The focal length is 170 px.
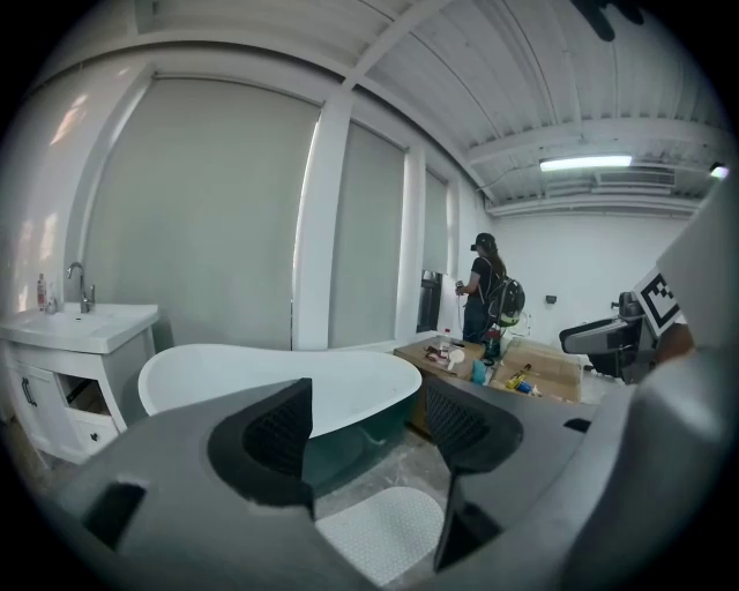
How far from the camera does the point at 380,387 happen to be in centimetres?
109.7

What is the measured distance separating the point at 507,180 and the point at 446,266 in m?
1.914

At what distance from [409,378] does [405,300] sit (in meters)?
0.886

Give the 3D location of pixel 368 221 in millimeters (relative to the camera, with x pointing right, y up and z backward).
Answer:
(-9, 665, -1490)

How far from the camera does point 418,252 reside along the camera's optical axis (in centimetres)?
164.3

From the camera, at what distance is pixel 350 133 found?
1.264m

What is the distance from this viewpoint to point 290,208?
42.80 inches

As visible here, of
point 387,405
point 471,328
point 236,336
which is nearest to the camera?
point 387,405

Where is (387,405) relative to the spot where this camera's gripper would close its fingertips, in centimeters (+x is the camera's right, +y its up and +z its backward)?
(6.2, -39.1, -51.7)

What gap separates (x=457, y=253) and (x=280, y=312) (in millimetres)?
2172

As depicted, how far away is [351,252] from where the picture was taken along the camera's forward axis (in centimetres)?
142.0

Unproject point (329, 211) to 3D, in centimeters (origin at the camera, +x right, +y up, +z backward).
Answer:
(-27.8, 57.7, -112.1)

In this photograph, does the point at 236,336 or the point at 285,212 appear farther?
the point at 285,212

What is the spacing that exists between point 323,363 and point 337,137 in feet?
5.499

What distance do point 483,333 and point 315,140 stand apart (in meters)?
2.185

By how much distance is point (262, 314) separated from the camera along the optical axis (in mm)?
1053

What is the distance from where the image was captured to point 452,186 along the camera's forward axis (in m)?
2.126

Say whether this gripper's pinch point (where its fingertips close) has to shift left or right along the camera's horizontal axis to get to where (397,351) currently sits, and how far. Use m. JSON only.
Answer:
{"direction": "right", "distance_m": 0.193}

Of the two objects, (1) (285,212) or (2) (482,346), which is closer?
(1) (285,212)

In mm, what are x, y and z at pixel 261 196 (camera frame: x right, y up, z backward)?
(-725, 659, -966)

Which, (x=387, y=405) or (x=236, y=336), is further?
(x=236, y=336)

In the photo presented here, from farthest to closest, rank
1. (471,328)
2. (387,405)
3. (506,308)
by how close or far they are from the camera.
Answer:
1. (471,328)
2. (506,308)
3. (387,405)

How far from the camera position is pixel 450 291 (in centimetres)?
224.2

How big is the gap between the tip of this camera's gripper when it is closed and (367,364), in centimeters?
115.0

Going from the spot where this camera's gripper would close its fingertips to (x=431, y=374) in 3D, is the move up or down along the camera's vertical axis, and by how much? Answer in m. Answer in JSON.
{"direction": "down", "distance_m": 0.434}

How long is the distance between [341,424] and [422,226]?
5.620ft

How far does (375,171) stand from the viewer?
58.12 inches
